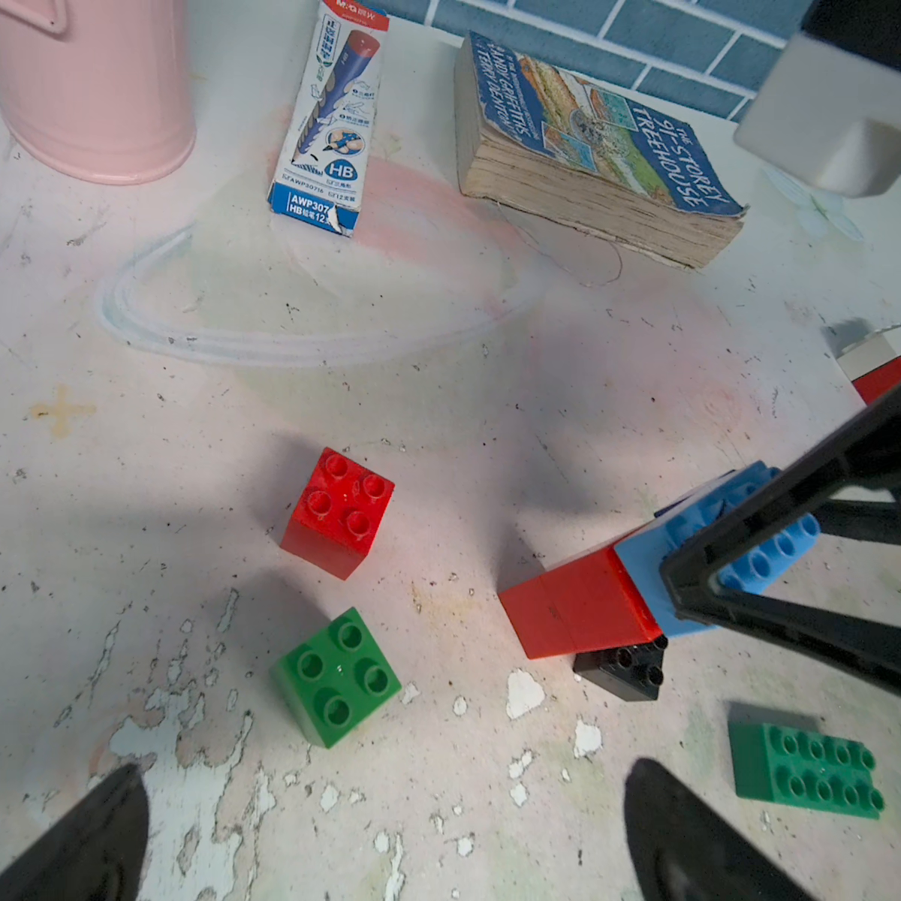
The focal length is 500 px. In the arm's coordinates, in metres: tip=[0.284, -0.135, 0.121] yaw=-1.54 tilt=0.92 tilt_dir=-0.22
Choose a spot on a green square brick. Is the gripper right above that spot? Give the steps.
Green square brick: at (334, 677)
Going straight down, the gripper lands at: (291, 743)
Offset right in the image ≈ 0.007 m
Offset up in the image ≈ 0.020 m
Image right, in the arm's axes = (cos(yaw), sin(yaw)) = (cos(-1.54), sin(-1.54)) = (0.031, -1.000)
Image up, in the arm's axes = (-sin(yaw), cos(yaw)) = (1.000, 0.031)
Move = offset right · image right + offset up · image up = 0.007 · (0.031, -1.000) + 0.020 · (1.000, 0.031) = (0.020, -0.006) m
Goal = tip + move = (0.284, -0.135) + (0.020, -0.006) = (0.304, -0.141) m
Length of the move = √(0.020² + (-0.006)²) = 0.021 m
Lined up (within 0.02 m)? 0.021 ≥ 0.02, so no
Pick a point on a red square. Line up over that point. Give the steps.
Red square: at (339, 511)
Going straight down, the gripper lands at: (291, 743)
Offset right in the image ≈ 0.006 m
Offset up in the image ≈ 0.076 m
Image right, in the arm's axes = (cos(yaw), sin(yaw)) = (cos(-1.54), sin(-1.54)) = (0.031, -1.000)
Image up, in the arm's axes = (-sin(yaw), cos(yaw)) = (1.000, 0.031)
Move = offset right · image right + offset up · image up = 0.006 · (0.031, -1.000) + 0.076 · (1.000, 0.031) = (0.076, -0.004) m
Goal = tip + move = (0.284, -0.135) + (0.076, -0.004) = (0.360, -0.139) m
Length of the move = √(0.076² + (-0.004)²) = 0.076 m
Lined up already (within 0.02 m)? 0.076 ≥ 0.02, so no
